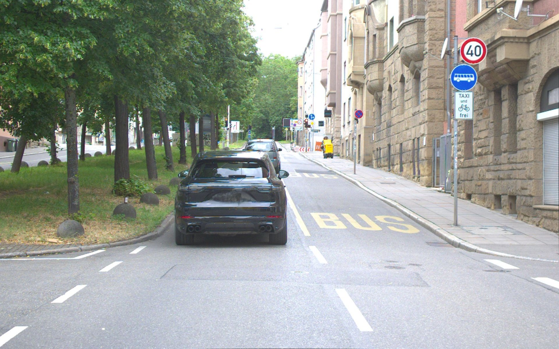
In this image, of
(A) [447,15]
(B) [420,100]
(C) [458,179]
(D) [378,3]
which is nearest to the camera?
(C) [458,179]

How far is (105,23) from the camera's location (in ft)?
69.0

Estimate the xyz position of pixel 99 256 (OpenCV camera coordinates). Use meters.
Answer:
(-2.89, 1.37, 16.12)

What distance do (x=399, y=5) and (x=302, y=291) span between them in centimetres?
3893

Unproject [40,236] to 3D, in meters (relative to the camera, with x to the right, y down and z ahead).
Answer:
(-4.21, 1.16, 17.74)

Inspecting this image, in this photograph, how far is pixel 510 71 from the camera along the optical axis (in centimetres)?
2458

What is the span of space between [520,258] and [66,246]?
26.0ft

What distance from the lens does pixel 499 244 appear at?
19222mm

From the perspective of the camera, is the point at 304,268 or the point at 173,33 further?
the point at 173,33

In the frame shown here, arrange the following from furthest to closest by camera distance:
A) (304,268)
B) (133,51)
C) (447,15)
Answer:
(447,15) > (133,51) > (304,268)

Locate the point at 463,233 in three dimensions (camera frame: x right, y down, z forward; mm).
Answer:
(3917, 1301, 20975)

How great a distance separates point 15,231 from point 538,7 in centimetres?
1289

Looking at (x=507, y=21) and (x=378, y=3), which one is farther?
(x=378, y=3)

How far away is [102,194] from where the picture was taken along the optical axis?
25.8 meters

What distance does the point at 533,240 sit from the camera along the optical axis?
1970 centimetres

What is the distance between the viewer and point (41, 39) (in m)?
17.1

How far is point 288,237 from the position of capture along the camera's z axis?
674 inches

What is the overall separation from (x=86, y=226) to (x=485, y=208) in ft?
43.0

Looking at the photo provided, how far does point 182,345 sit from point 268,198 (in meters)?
8.53

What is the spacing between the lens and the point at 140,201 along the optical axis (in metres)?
24.7

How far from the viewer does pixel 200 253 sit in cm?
1642

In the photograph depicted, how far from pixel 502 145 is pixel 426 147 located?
512 inches

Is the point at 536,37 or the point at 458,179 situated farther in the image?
the point at 458,179
